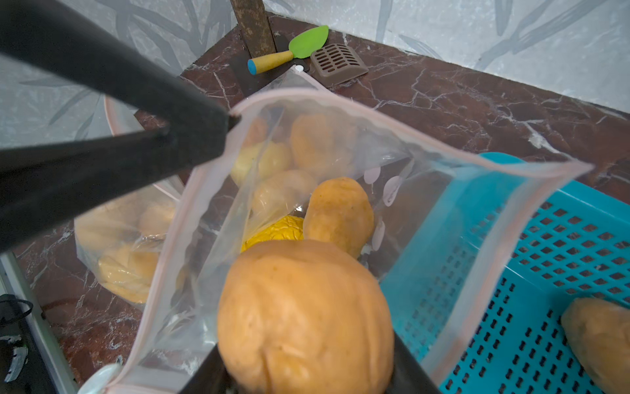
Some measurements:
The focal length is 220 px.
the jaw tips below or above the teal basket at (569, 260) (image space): Below
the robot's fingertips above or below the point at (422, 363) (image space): Above
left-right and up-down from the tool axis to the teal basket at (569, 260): Right 9.7 inches; down 2.1 inches
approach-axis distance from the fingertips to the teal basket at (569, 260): 4.0 inches
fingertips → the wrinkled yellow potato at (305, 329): 1.8 inches
